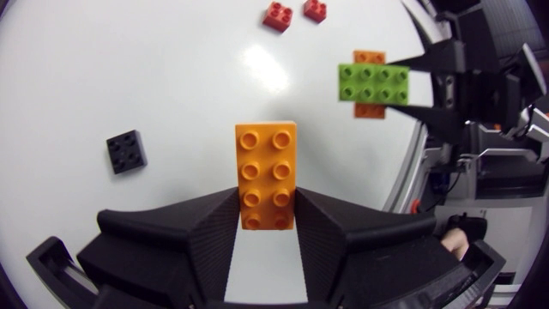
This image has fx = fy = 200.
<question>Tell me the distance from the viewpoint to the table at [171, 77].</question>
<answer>About 17.3 centimetres from the camera.</answer>
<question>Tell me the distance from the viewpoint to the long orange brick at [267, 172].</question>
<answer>About 10.2 centimetres from the camera.</answer>
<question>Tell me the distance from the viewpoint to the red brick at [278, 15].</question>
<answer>About 20.9 centimetres from the camera.</answer>
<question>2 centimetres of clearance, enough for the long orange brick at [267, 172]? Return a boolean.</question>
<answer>False</answer>
